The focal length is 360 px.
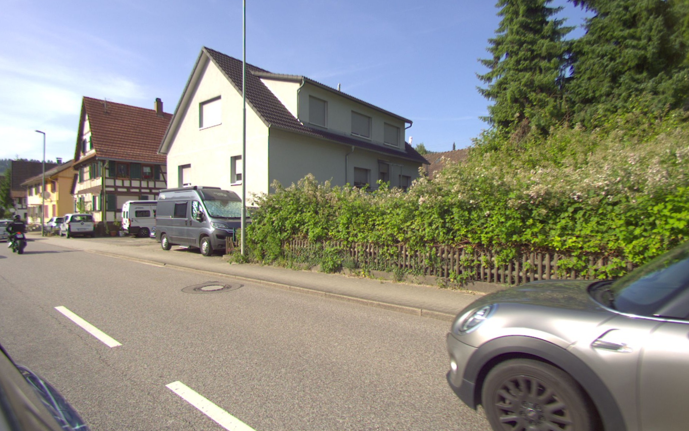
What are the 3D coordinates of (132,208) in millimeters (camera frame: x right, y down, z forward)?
(-15204, -480, 25710)

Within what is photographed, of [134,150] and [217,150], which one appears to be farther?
[134,150]

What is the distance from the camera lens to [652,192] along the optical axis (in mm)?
5398

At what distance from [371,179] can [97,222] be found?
22144mm

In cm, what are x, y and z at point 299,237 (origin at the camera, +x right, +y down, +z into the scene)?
(-120, 57, 970)

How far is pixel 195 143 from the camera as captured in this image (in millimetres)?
18089

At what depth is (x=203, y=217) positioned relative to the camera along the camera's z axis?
41.9 ft

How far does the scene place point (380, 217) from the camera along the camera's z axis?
8276 millimetres

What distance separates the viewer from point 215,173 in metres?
17.0

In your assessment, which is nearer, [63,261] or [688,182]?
[688,182]

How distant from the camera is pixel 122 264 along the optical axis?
1226 centimetres

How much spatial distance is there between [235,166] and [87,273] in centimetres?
762

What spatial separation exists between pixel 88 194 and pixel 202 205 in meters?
23.8

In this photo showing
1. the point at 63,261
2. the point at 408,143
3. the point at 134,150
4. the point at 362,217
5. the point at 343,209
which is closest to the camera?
the point at 362,217

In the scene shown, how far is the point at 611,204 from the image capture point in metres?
5.52

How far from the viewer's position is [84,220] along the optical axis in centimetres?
2697

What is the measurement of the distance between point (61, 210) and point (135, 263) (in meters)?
31.9

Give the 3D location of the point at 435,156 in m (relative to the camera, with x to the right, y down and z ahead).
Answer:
(8.85, -5.64, 35.74)

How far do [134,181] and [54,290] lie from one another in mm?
23831

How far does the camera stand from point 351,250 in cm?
835

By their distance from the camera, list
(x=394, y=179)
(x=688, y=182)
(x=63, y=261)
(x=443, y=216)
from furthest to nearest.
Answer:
(x=394, y=179) > (x=63, y=261) > (x=443, y=216) > (x=688, y=182)

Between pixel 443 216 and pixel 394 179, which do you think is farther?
pixel 394 179

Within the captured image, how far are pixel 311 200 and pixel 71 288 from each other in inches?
227
